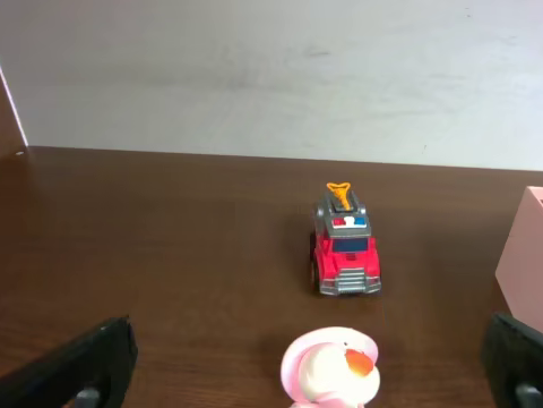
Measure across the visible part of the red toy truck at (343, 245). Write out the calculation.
True span ≈ 11.1 cm
Edges: (340, 184), (347, 293)
Span in the image = sqrt((347 - 340)^2 + (293 - 184)^2) = 109 px
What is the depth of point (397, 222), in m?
0.46
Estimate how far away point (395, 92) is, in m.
0.56
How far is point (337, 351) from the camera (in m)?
0.23
